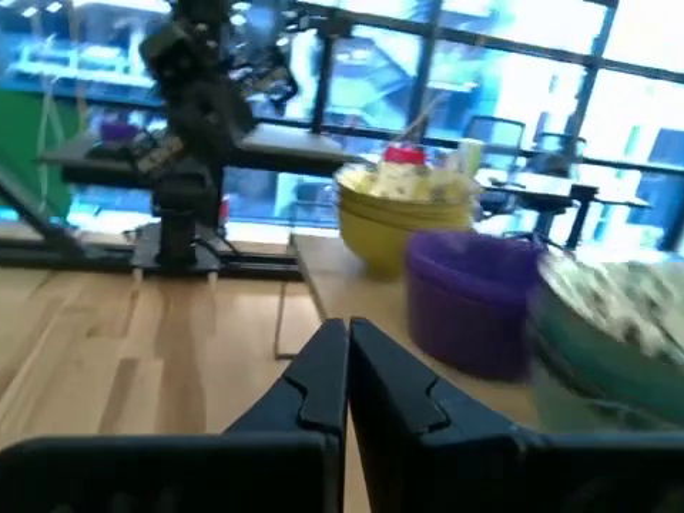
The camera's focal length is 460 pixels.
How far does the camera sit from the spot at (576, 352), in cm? 16.9 centimeters.
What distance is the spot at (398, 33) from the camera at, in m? 3.419 meters.
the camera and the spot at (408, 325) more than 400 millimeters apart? No.
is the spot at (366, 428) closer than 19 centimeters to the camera Yes.
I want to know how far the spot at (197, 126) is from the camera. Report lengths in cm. 40.9 centimeters.
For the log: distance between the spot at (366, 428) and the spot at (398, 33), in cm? 375.5 centimeters.
